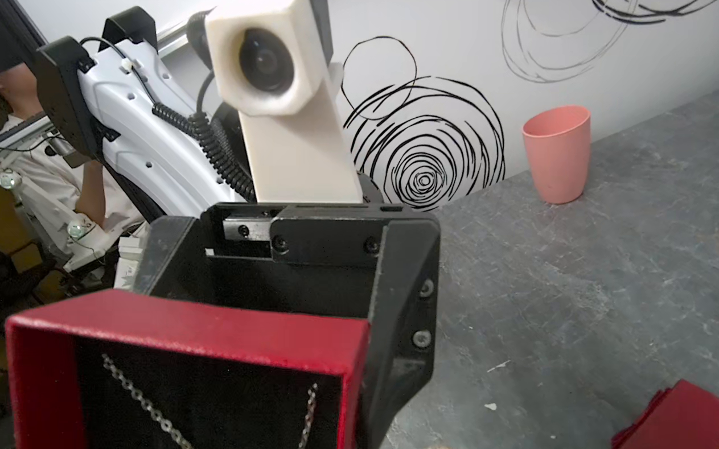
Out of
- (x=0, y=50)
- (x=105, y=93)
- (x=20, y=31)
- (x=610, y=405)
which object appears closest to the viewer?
(x=105, y=93)

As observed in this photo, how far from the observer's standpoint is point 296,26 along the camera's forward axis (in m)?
0.126

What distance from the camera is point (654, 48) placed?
26.03 inches

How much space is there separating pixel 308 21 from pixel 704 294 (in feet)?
1.442

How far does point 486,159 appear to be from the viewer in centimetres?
72.2

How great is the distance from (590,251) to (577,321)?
10.5 centimetres

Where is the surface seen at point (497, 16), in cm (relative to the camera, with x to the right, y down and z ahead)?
(20.6, -28.9, 62.7)

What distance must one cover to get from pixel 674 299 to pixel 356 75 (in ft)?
1.644

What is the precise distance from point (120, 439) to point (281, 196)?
0.364 ft

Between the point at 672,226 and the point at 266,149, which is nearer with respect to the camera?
the point at 266,149

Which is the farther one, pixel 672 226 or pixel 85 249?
pixel 85 249

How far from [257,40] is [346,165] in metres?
0.057

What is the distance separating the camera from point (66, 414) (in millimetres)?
91

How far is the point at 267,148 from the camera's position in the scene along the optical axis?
0.547ft

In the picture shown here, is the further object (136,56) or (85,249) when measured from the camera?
(85,249)

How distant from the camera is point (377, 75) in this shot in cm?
64.9

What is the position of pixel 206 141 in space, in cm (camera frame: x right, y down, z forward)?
(-11.7, -5.7, 29.0)

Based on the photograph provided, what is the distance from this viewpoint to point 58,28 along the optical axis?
1.874 feet

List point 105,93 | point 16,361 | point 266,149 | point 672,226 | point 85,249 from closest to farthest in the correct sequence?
1. point 16,361
2. point 266,149
3. point 105,93
4. point 672,226
5. point 85,249

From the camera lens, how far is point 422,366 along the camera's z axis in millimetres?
148

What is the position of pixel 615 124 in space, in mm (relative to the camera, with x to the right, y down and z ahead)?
(439, -156, 706)

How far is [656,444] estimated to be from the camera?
0.259 m

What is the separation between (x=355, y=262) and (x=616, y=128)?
727mm
